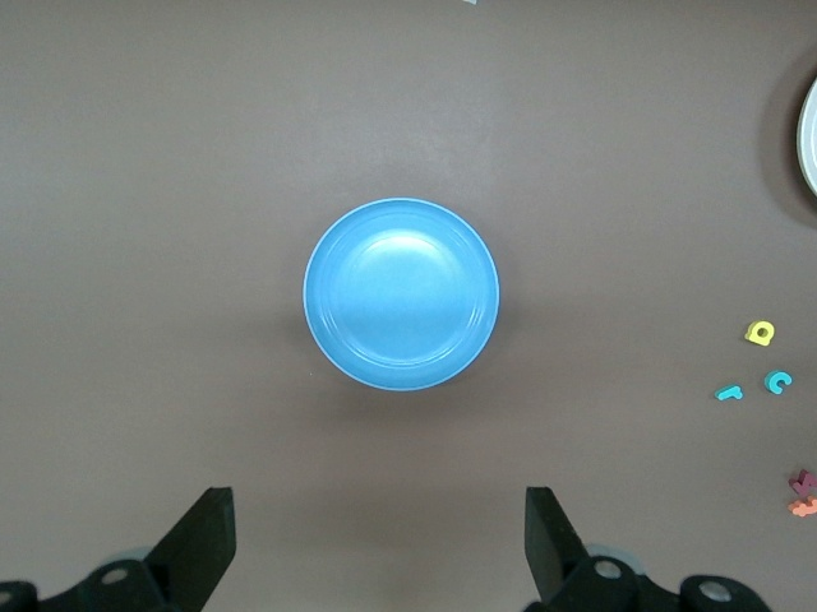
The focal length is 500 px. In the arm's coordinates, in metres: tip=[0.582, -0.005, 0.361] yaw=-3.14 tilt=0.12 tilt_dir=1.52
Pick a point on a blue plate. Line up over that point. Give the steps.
Blue plate: at (401, 283)
Going straight down, the gripper lands at: (404, 301)
Error right in the picture ≈ -0.003 m
Error up in the picture ≈ 0.019 m
Picture right, in the arm's axes = (cos(yaw), sin(yaw)) = (cos(-3.14), sin(-3.14)) = (-1.000, -0.002)
Picture up, in the arm's axes = (-sin(yaw), cos(yaw)) = (0.002, -1.000)
Move = error right × picture right + error up × picture up = -0.003 × (-1.000, -0.002) + 0.019 × (0.002, -1.000) = (0.003, -0.019) m
Target = tip + move = (0.582, -0.005) + (0.003, -0.019) = (0.585, -0.024) m
Length of the move = √(0.003² + (-0.019)²) = 0.019 m
Lined up before the move (within 0.02 m)? 0.019 < 0.02, so yes
